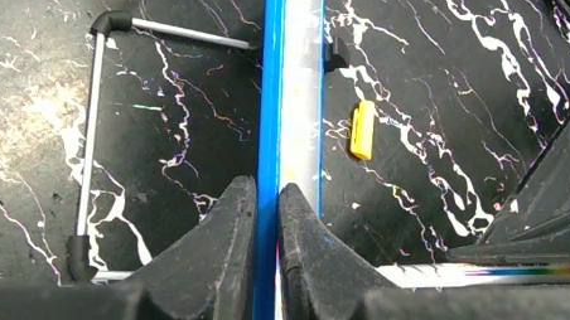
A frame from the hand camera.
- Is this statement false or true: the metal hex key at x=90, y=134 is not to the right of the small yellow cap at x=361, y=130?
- true
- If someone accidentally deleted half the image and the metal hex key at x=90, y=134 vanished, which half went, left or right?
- left
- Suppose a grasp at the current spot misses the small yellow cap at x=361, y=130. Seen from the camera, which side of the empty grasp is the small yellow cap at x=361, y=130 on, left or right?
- right
